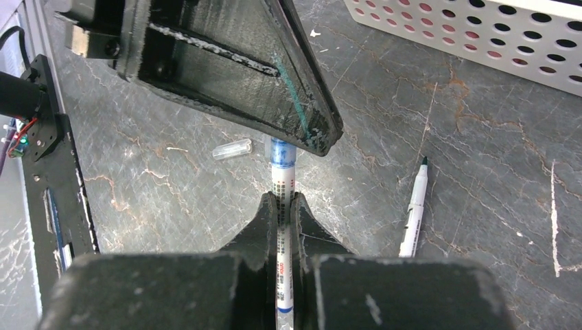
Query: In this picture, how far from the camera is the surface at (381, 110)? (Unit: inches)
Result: 9.3 in, roughly.
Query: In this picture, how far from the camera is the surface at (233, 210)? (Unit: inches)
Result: 11.1 in, roughly.
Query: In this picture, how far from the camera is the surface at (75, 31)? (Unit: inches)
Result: 3.9 in, roughly.
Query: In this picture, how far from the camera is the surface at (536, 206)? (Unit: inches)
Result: 7.2 in, roughly.
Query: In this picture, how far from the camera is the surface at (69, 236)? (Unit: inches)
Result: 15.3 in, roughly.
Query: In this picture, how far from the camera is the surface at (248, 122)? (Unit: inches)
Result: 4.7 in, roughly.
